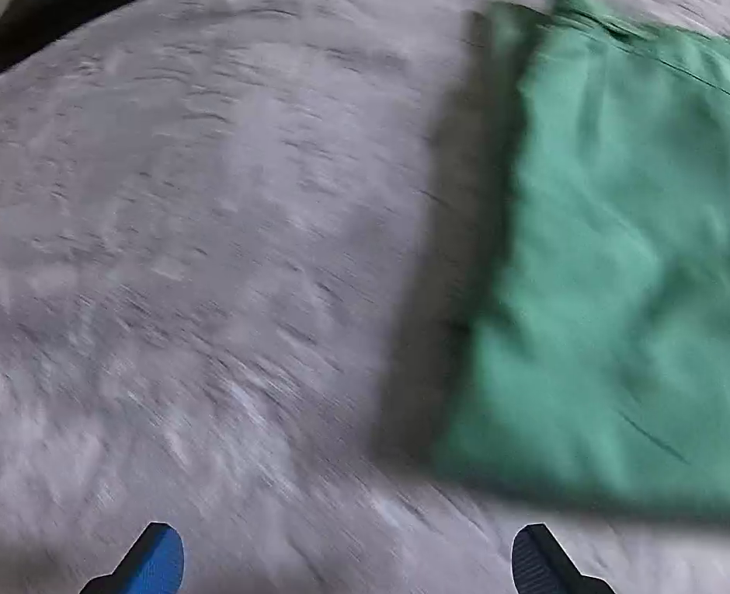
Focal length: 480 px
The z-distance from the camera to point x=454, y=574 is 127 mm.
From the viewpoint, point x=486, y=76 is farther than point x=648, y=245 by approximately 55 mm.
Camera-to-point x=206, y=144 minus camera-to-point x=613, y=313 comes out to 37 mm.
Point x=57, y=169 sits 203 mm from the camera.
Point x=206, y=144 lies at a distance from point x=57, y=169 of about 85 mm.
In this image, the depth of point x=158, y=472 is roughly 140 mm.
